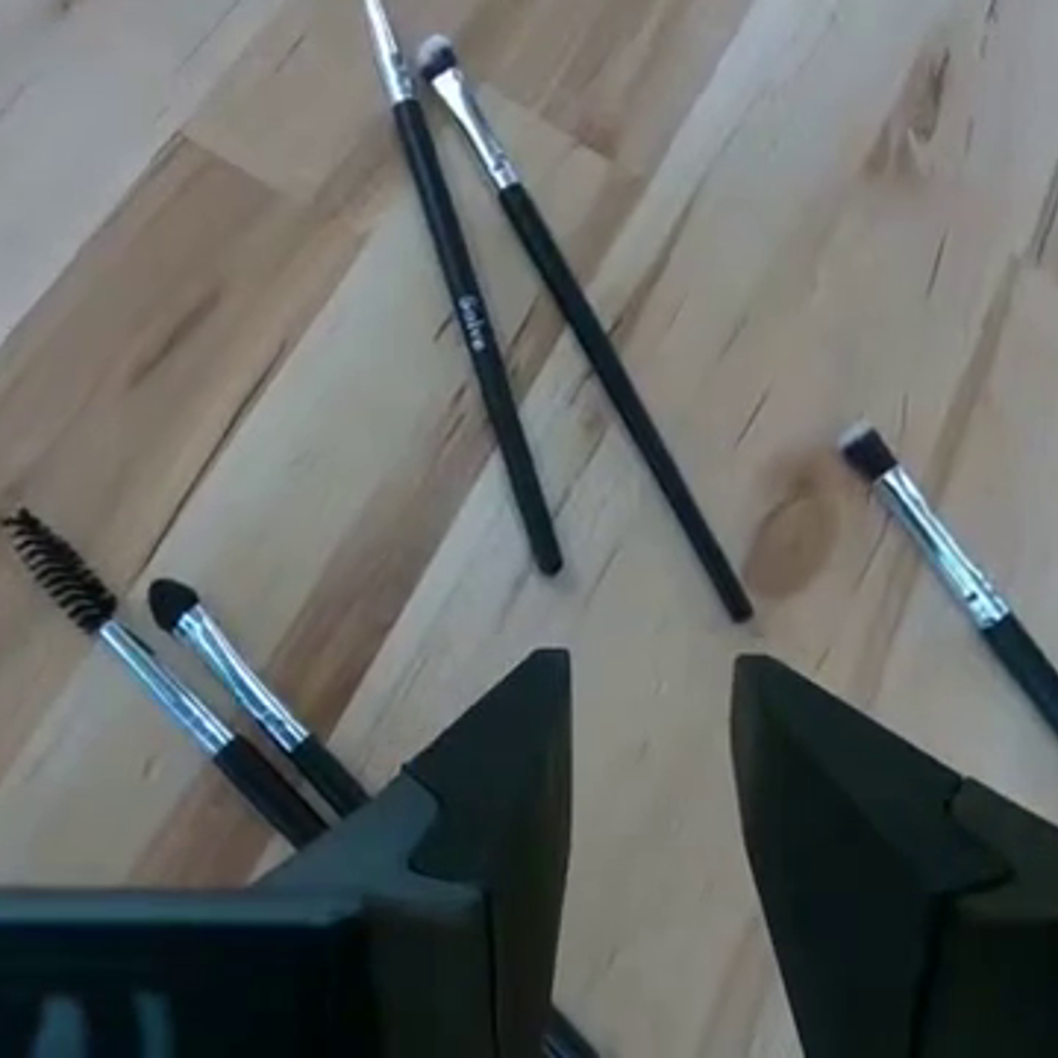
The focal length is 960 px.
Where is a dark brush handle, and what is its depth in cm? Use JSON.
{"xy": [539, 245], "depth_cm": 20.3}
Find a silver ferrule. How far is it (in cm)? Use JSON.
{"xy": [959, 571], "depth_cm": 21.0}
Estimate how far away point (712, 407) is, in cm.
20.9
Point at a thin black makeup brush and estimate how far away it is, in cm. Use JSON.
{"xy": [865, 451], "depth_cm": 21.2}
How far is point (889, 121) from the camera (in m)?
0.241
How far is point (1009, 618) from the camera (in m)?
0.210
